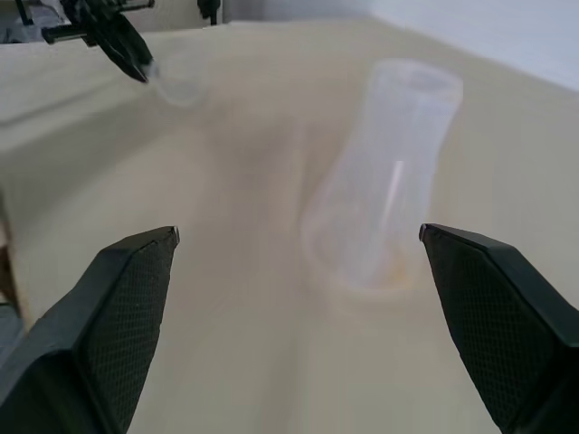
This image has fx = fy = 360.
**Question:** depth from camera for the spot at (456, 240)
Answer in millimetres. A rough figure will do. Format: JSON
**Answer:** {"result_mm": 83}

**Question:** How far is the spot at (17, 253) from me, looking through this camera? Answer in millimetres. A rough figure will do. Format: JSON
**Answer:** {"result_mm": 239}

**Question:** For this image, determine the depth of the spot at (93, 21). Answer in millimetres. A rough figure will do. Format: JSON
**Answer:** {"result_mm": 307}

